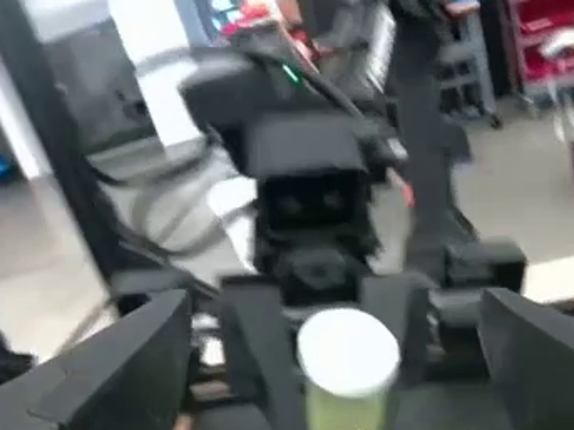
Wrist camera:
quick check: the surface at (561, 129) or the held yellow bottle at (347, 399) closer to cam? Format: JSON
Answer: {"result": "held yellow bottle at (347, 399)"}
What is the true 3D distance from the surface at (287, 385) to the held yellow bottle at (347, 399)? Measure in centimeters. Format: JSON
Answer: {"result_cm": 5.5}
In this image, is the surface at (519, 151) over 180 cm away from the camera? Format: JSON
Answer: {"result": true}
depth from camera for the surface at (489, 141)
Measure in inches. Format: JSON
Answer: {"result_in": 154.5}
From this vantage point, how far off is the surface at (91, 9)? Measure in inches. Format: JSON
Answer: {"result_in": 184.1}
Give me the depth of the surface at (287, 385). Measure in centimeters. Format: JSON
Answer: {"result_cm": 20.2}
